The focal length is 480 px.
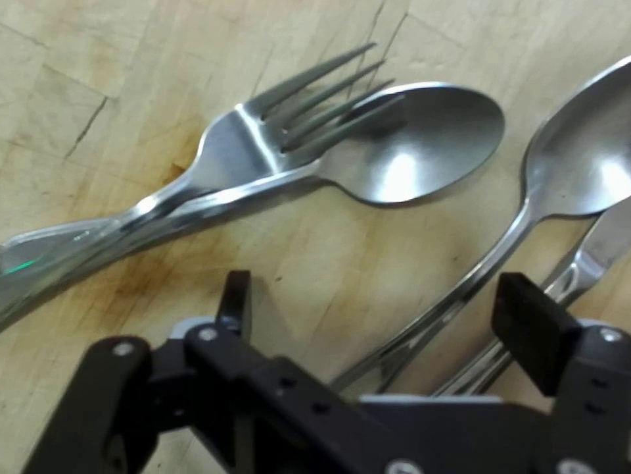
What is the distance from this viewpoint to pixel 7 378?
161mm

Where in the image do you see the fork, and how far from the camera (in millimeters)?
[224, 157], 144 millimeters

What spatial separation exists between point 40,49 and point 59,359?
0.102 m

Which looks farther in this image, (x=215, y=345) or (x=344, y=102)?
(x=344, y=102)

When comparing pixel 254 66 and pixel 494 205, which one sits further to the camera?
pixel 494 205

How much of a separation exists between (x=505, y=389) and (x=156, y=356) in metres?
0.145

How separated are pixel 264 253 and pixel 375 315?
4.7cm

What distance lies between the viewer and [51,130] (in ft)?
0.480

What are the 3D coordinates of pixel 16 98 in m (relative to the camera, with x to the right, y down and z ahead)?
(-0.092, -0.043, 0.143)

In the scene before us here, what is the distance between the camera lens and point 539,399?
0.197 meters

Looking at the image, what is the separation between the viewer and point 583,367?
102mm

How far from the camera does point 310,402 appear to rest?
0.283ft

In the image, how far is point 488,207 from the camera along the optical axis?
17.6 cm

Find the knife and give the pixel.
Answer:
(593, 260)

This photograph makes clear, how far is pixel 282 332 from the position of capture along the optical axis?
174mm

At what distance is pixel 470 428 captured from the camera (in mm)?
91

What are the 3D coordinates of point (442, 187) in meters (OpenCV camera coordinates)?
(0.042, -0.016, 0.165)

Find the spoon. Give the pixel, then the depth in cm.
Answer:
[560,178], 17.5 cm

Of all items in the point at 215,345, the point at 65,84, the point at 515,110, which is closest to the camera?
the point at 215,345

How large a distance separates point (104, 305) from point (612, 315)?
0.617 feet
